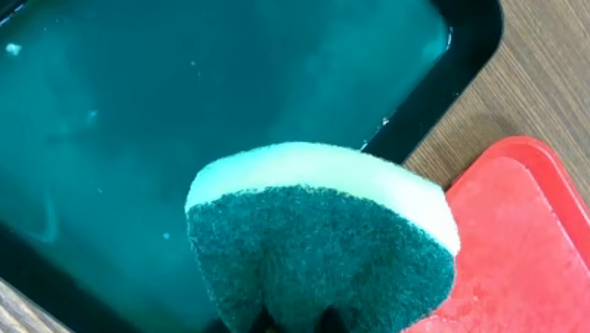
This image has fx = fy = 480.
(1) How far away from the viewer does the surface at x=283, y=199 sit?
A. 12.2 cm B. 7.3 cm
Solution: B
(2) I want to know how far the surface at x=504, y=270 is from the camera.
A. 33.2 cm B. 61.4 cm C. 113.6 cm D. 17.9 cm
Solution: A
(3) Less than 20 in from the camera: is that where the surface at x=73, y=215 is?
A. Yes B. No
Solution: A
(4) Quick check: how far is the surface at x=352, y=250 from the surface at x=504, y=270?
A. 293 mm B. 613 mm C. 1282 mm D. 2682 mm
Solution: A
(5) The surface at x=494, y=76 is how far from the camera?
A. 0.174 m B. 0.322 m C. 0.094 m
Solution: B
